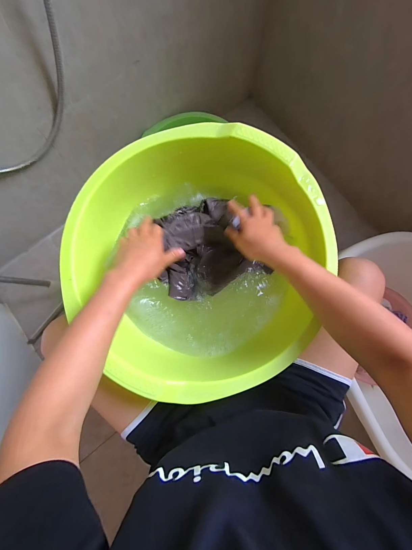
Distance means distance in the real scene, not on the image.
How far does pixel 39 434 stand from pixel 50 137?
26.95 inches

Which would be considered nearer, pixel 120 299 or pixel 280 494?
pixel 280 494

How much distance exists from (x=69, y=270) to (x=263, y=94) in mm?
950

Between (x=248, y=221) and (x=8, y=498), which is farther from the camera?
(x=248, y=221)

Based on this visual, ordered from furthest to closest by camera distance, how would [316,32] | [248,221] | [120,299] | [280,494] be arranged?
[316,32], [248,221], [120,299], [280,494]

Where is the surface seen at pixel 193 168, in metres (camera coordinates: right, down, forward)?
(-0.026, -0.223, 0.476)

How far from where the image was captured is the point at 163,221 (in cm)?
43.2

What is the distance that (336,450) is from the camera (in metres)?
0.219

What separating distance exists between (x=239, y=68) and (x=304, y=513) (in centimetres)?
112.7

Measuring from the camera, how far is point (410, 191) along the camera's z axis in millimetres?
703

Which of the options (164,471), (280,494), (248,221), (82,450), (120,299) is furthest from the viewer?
(82,450)

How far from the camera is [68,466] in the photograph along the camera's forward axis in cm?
20.5

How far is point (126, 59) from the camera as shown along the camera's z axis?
22.06 inches

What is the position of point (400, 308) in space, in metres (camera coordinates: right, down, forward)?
(0.663, 0.116, 0.776)

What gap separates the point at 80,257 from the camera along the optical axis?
14.98 inches

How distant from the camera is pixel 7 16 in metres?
0.395

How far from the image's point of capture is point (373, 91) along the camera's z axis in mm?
600

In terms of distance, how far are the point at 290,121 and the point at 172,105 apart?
436 millimetres

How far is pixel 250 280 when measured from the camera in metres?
0.483

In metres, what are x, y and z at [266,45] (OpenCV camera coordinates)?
(0.199, -0.756, 0.751)

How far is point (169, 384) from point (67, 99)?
0.675 meters

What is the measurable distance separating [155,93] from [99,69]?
185 millimetres

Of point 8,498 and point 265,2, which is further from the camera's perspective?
point 265,2
